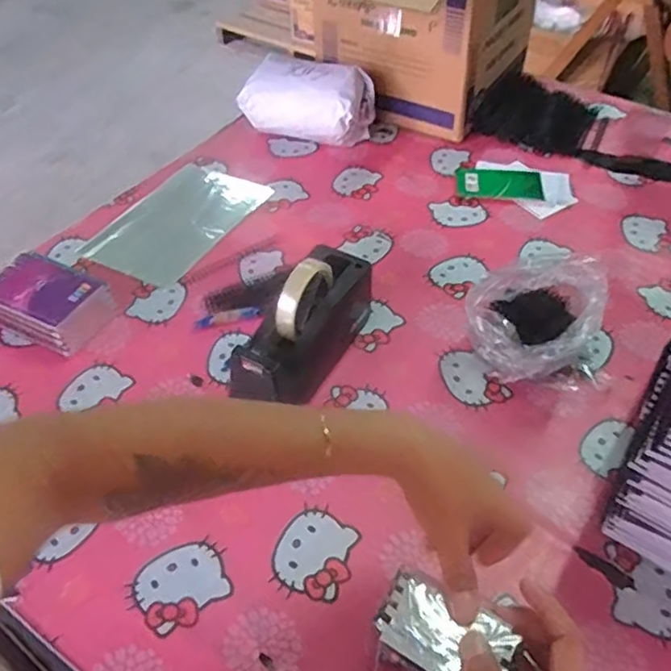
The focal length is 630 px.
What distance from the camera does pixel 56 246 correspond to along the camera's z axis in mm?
903

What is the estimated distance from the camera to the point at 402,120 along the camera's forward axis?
1103mm

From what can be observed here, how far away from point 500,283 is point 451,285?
0.16m

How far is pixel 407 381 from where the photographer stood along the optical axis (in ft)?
2.39

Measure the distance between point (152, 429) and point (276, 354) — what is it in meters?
0.28

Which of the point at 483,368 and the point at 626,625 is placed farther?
the point at 483,368

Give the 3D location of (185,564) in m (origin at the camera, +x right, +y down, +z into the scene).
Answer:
(-0.141, 0.215, 0.590)

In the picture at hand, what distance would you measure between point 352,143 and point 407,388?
1.724ft

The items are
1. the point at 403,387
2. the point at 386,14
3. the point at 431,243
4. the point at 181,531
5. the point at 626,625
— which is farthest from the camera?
the point at 386,14

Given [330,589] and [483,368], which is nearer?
[330,589]

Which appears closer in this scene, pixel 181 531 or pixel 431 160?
pixel 181 531

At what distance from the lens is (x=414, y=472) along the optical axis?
42.3 centimetres

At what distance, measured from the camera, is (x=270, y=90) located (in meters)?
1.05

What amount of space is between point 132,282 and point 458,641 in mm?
639

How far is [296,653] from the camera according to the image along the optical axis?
537mm

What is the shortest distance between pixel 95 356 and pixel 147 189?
0.35 meters

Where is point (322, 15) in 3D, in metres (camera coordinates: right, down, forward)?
(-0.022, -0.555, 1.092)

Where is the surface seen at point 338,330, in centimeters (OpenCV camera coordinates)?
(0.3, -0.6, 72.1)

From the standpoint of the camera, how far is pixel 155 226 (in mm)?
951

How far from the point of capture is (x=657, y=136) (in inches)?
44.04

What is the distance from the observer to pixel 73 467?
34.1 cm

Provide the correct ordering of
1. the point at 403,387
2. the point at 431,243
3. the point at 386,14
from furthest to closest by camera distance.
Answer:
the point at 386,14, the point at 431,243, the point at 403,387

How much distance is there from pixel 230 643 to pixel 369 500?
184 mm
